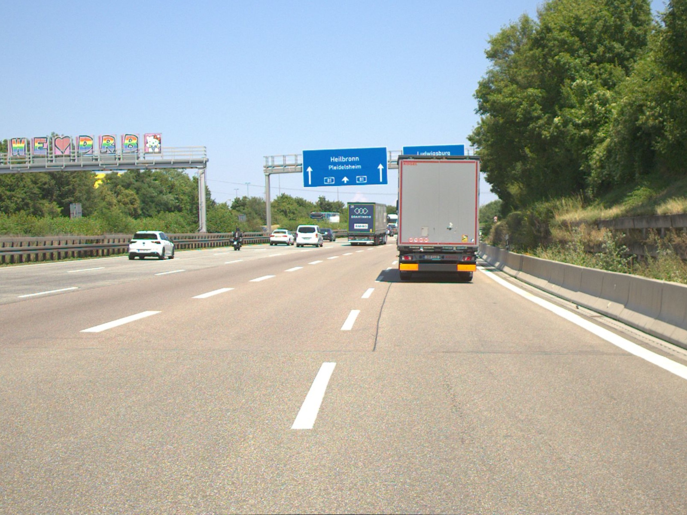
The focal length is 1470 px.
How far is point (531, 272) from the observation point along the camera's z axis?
50.2 meters

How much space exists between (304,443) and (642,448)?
8.21 ft

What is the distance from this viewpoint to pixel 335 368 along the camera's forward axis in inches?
668

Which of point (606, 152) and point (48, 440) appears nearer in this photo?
point (48, 440)

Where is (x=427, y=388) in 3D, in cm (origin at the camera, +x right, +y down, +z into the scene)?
(86, 133, 1502)

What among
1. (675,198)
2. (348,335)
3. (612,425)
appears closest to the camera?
(612,425)

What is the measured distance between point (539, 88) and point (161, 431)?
50.0 metres

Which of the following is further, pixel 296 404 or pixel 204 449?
pixel 296 404

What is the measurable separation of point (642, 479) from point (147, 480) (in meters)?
3.17

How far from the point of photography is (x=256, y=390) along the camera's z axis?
14.6 m

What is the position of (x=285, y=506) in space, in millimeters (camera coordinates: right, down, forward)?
(-334, 1418, 8444)

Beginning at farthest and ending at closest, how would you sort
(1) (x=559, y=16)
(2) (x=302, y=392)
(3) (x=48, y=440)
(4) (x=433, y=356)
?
(1) (x=559, y=16)
(4) (x=433, y=356)
(2) (x=302, y=392)
(3) (x=48, y=440)

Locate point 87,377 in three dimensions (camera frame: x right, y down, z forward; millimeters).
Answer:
(-2741, 1274, 15754)

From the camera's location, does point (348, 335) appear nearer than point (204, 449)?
No

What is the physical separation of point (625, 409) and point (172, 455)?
15.8 ft

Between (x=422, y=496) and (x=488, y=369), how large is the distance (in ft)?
28.0

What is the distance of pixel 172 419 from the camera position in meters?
12.4

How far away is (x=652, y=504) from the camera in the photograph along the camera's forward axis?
8.62 metres

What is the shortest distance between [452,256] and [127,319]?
20.4 meters

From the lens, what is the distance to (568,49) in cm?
5763

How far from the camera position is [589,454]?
10606 mm

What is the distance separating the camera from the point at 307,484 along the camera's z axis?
9173 mm

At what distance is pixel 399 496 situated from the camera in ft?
29.0
